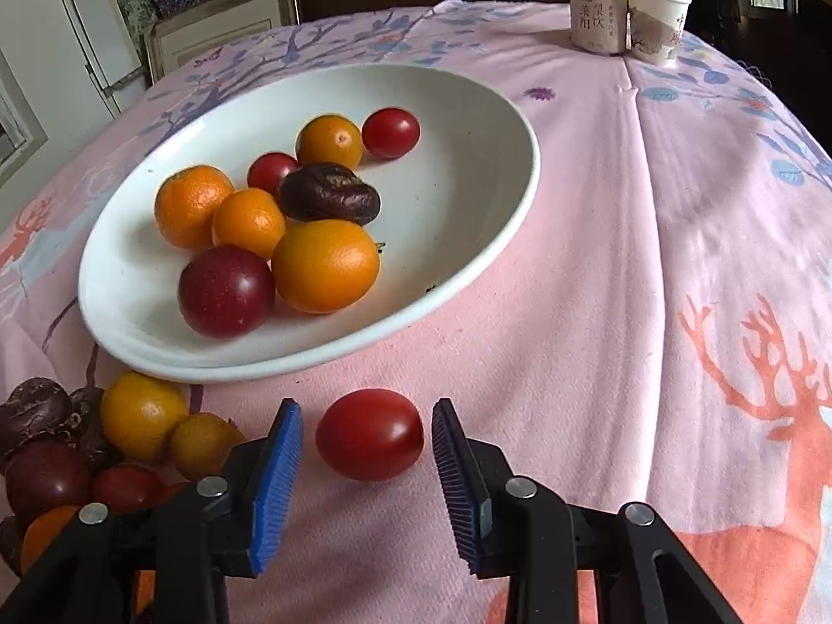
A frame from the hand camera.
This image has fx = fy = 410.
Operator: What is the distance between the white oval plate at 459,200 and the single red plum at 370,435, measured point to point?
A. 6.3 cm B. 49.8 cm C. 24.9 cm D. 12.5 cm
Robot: D.
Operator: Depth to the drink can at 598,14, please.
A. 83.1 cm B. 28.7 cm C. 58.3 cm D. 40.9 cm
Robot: B.
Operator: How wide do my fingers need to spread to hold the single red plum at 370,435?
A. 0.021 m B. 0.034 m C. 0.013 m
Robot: B.
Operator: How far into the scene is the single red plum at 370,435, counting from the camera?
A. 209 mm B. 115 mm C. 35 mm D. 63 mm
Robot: B.
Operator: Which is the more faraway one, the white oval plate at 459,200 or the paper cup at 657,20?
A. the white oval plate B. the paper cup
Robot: B.
